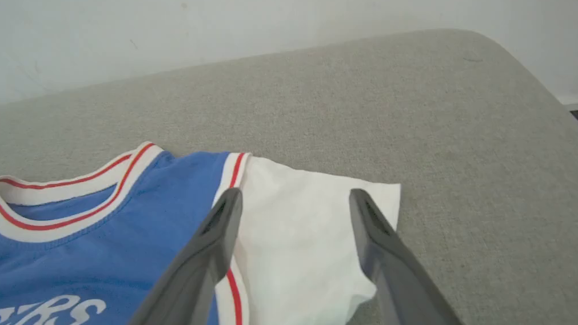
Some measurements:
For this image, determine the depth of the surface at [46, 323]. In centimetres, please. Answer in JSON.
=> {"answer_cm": 16.6}
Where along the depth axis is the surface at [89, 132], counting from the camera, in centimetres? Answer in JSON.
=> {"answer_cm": 32.5}
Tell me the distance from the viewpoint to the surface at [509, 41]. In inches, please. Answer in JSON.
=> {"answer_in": 20.1}
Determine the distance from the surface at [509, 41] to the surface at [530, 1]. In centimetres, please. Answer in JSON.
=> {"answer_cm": 7.3}
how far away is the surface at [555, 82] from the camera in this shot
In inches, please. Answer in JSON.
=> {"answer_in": 22.7}
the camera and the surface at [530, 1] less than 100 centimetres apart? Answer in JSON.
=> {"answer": true}
